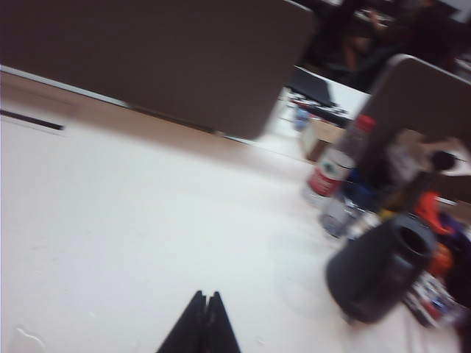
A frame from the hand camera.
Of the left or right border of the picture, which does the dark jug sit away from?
left

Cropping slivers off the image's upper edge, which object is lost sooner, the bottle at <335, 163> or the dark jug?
the bottle

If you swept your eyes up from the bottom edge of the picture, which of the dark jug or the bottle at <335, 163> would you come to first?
the dark jug

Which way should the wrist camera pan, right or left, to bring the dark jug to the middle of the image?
right

